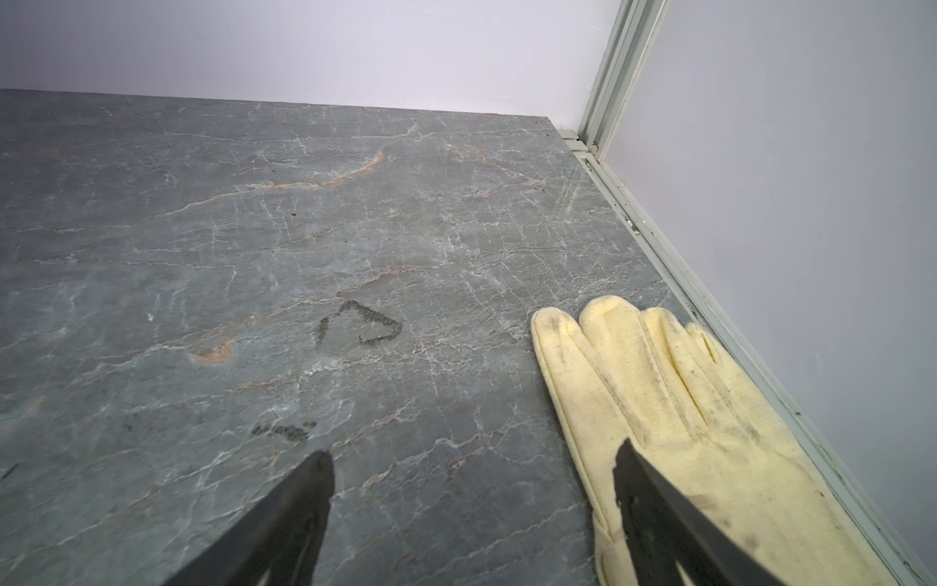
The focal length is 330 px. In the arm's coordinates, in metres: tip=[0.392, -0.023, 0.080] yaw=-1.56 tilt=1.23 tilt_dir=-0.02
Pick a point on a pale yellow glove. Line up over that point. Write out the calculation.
Pale yellow glove: pixel (645, 381)
Where the gripper would land: (455, 521)
Gap right in the picture ≈ 0.106 m
Gap up in the picture ≈ 0.062 m
Picture right, in the arm's axes = (cos(yaw), sin(yaw)) = (cos(-1.56), sin(-1.56)) = (0.011, -1.000)
Picture up, in the arm's axes = (-sin(yaw), cos(yaw)) = (1.000, 0.011)
Move = gap right × picture right + gap up × picture up = 0.106 × (0.011, -1.000) + 0.062 × (1.000, 0.011) = (0.063, -0.105) m
Target = tip + move = (0.392, -0.023) + (0.063, -0.105) = (0.455, -0.128) m
Length of the move = √(0.063² + (-0.105)²) = 0.122 m
Lined up to begin with (within 0.02 m)? 0.122 ≥ 0.02, so no
